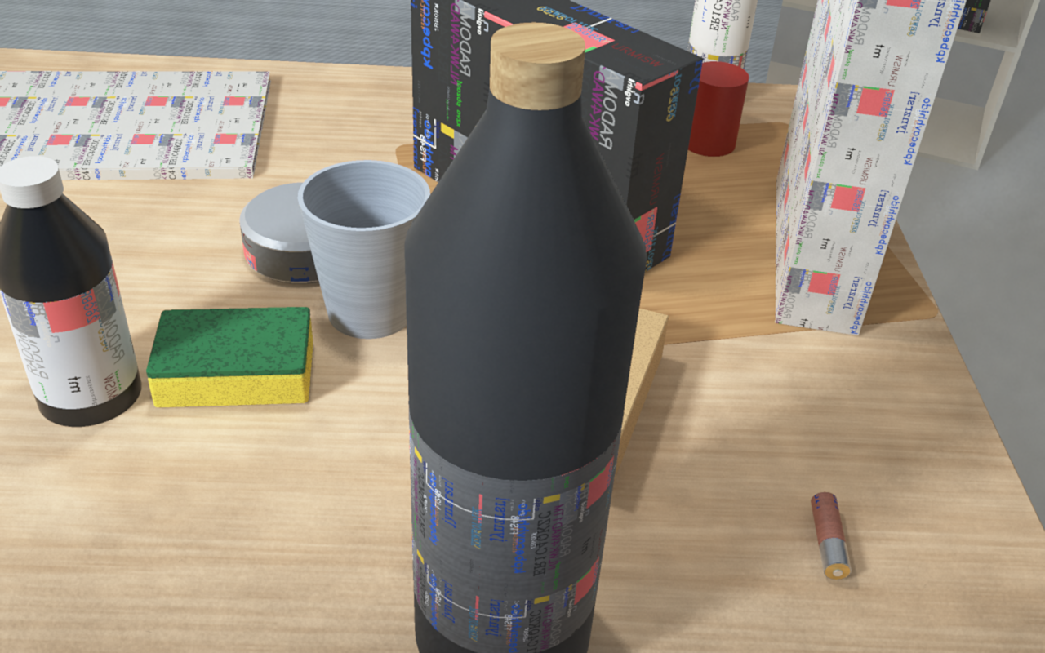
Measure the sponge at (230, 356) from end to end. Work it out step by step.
Real size: about 9.5 cm
Edges: (149, 358), (311, 355)
Apparent size = sqrt((311 - 149)^2 + (358 - 355)^2) = 162 px
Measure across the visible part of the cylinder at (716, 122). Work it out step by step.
Real size: about 7.8 cm
Edges: (711, 156), (727, 62)
Apparent size = sqrt((727 - 711)^2 + (156 - 62)^2) = 95 px
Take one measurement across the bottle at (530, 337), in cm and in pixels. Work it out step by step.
Real size: about 8.3 cm
Edges: (406, 337), (634, 337)
Apparent size = 634 - 406 = 228 px
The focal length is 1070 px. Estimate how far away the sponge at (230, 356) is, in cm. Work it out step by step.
Distance = focal length * real size / apparent size = 1070 * 9.5 / 162 = 62.7 cm
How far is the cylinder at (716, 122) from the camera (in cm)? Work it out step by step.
Distance = focal length * real size / apparent size = 1070 * 7.8 / 95 = 87.9 cm
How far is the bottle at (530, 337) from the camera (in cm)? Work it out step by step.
Distance = focal length * real size / apparent size = 1070 * 8.3 / 228 = 39.0 cm
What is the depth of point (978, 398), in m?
0.69
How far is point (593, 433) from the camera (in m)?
0.40
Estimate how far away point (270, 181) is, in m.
0.84
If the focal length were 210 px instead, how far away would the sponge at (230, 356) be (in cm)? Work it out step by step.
Distance = focal length * real size / apparent size = 210 * 9.5 / 162 = 12.3 cm
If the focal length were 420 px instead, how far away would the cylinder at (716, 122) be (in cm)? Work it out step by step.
Distance = focal length * real size / apparent size = 420 * 7.8 / 95 = 34.5 cm
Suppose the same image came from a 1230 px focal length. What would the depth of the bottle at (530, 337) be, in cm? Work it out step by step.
Distance = focal length * real size / apparent size = 1230 * 8.3 / 228 = 44.8 cm
